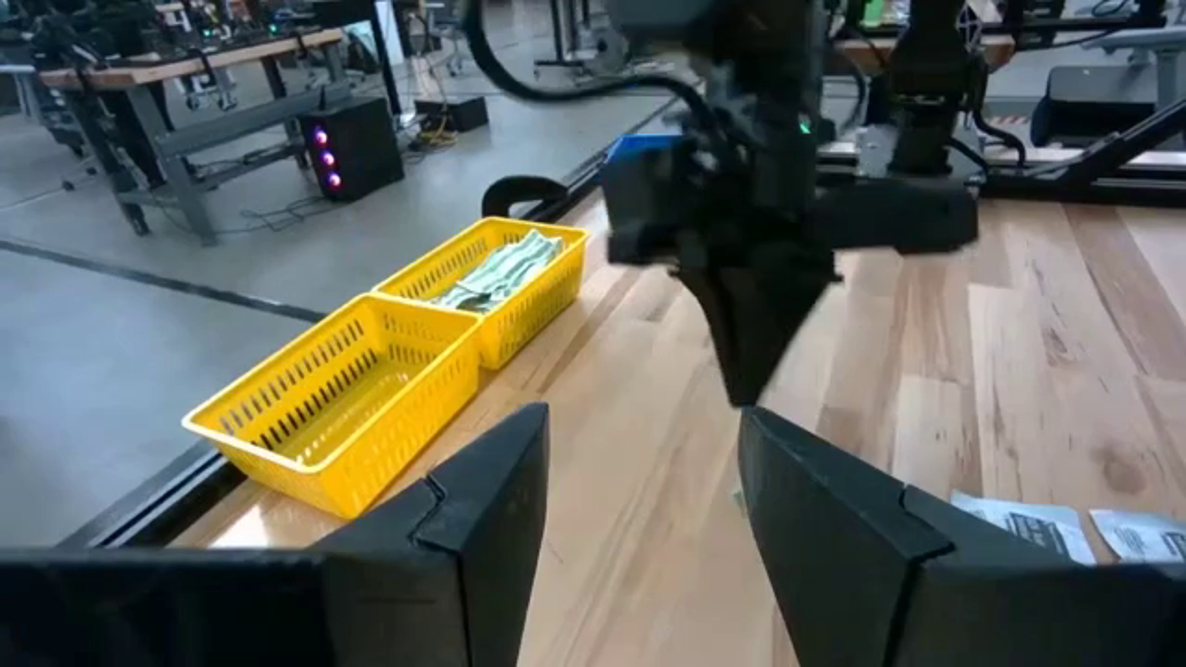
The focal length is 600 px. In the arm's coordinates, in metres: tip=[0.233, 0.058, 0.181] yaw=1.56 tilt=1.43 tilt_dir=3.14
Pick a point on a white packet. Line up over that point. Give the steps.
White packet: at (1044, 525)
Going straight down, the gripper lands: below the image
Gap right in the image ~ 0.200 m
Gap up in the image ~ 0.129 m
Image right, in the arm's axes = (cos(yaw), sin(yaw)) = (cos(1.56), sin(1.56)) = (0.011, 1.000)
Image up, in the arm's axes = (-sin(yaw), cos(yaw)) = (-1.000, 0.011)
Move = gap right * image right + gap up * image up = 0.200 * (0.011, 1.000) + 0.129 * (-1.000, 0.011) = (-0.127, 0.201) m
Goal = tip + move = (0.233, 0.058) + (-0.127, 0.201) = (0.106, 0.259) m
Distance to move = sqrt((-0.127)**2 + 0.201**2) = 0.238 m
Lined up to begin with (within 0.02 m)? 0.238 >= 0.02, so no
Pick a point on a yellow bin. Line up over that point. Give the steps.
Yellow bin: at (323, 423)
Going straight down, the gripper lands: below the image
Gap right in the image ~ -0.212 m
Gap up in the image ~ 0.249 m
Image right, in the arm's axes = (cos(yaw), sin(yaw)) = (cos(1.56), sin(1.56)) = (0.011, 1.000)
Image up, in the arm's axes = (-sin(yaw), cos(yaw)) = (-1.000, 0.011)
Move = gap right * image right + gap up * image up = -0.212 * (0.011, 1.000) + 0.249 * (-1.000, 0.011) = (-0.251, -0.209) m
Goal = tip + move = (0.233, 0.058) + (-0.251, -0.209) = (-0.018, -0.151) m
Distance to move = sqrt((-0.251)**2 + (-0.209)**2) = 0.327 m
Lined up to begin with (within 0.02 m)? 0.327 >= 0.02, so no
